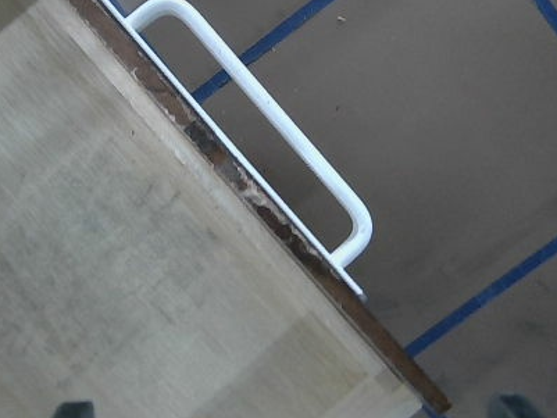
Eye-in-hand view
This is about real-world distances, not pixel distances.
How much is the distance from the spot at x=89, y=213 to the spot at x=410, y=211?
~0.233m
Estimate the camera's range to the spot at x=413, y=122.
~0.462m
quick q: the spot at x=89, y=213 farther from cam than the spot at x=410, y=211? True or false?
false
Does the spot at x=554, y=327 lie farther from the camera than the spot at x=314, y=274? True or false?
true
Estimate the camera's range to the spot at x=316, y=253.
~0.297m
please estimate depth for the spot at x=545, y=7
~0.452m
